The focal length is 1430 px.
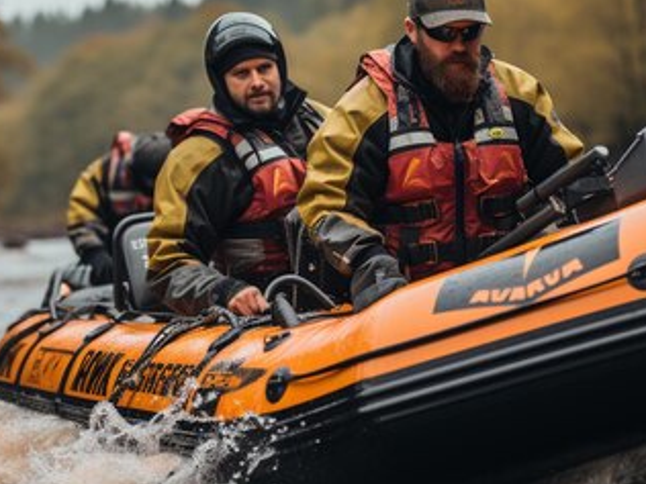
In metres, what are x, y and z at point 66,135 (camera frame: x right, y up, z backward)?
(-11.92, 4.95, -66.92)

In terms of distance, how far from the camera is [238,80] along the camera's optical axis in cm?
605

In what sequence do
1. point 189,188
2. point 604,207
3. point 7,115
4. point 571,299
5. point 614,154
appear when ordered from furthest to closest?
point 7,115 → point 614,154 → point 189,188 → point 604,207 → point 571,299

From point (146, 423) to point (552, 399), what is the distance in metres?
1.83

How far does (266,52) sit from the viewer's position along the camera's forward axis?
612 cm

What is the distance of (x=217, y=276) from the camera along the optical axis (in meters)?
5.66

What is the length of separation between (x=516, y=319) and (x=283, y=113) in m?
2.38

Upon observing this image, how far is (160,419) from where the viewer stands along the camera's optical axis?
16.8 ft

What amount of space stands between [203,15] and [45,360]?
68.0 m

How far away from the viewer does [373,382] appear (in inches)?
167

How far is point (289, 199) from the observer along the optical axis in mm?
5948

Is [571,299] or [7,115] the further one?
[7,115]

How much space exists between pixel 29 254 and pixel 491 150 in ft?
81.1

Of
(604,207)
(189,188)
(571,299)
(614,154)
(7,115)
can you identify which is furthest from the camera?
(7,115)

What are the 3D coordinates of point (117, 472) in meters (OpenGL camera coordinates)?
(-0.73, -0.83, -5.14)

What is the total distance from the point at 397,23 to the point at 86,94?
3482cm

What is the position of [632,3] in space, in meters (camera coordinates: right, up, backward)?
(7.28, 5.63, -33.28)

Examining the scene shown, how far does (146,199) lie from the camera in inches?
362

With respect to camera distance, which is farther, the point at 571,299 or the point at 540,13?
the point at 540,13

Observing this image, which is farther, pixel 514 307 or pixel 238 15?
pixel 238 15

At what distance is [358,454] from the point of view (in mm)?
4313

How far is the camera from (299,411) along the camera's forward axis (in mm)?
4465

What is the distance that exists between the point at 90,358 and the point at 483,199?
199 cm
